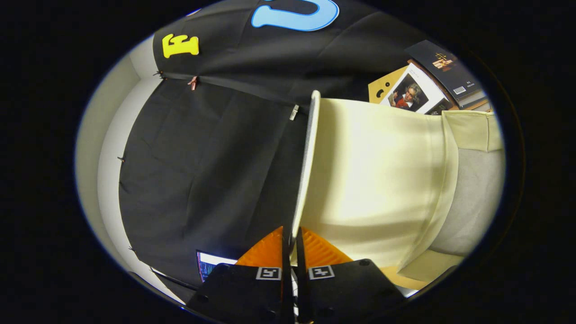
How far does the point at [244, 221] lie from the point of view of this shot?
75.1 cm.
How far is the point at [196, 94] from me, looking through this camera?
75.5 cm.
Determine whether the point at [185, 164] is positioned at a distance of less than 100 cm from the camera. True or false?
True.
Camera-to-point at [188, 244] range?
63.9 cm.
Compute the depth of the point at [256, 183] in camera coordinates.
79.3 cm.
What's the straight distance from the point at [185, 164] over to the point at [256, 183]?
46.3 cm.
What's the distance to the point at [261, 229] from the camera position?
76.5 cm.
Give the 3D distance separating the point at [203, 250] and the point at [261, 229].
43.9 cm.
